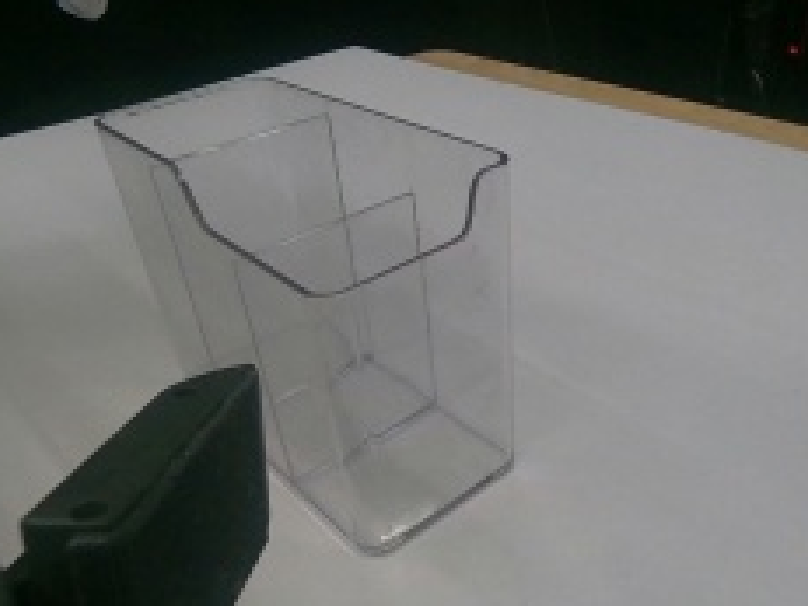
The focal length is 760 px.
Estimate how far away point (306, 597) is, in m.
0.205
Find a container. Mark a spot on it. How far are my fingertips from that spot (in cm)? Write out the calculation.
Where the fingertips would meet: pixel (517, 404), depth ≈ 11.2 cm
Container: pixel (351, 176), depth ≈ 24.1 cm
Forward = object depth - fingertip depth = 24.1 - 11.2 = 12.9 cm
Right of the fingertips ≈ -4.2 cm
Down from the fingertips ≈ -6.5 cm
Straight-line distance = √(forward² + right² + down²) = √(12.9² + (-4.2)² + (-6.5)²) = 15.0 cm
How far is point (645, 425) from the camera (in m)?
0.256
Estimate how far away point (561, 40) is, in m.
1.538
